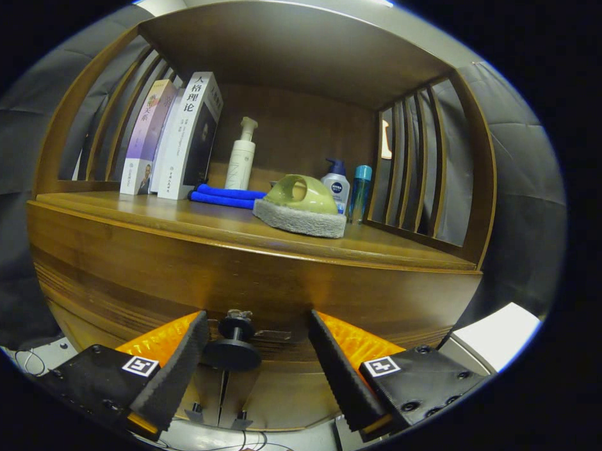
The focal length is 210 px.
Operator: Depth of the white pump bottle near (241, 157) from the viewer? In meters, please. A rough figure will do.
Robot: The white pump bottle near (241, 157) sits about 0.36 meters away.
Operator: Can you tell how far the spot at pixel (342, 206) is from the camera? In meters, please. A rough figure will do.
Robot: The spot at pixel (342, 206) sits about 0.41 meters away.
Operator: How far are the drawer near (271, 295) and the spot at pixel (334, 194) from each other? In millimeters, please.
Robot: Roughly 312 millimeters in a straight line.
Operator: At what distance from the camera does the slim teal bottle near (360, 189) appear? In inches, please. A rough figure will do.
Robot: Close to 17 inches.
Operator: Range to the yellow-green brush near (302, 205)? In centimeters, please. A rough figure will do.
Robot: 18 centimeters from the camera.
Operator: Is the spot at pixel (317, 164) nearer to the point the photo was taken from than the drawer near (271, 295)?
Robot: No
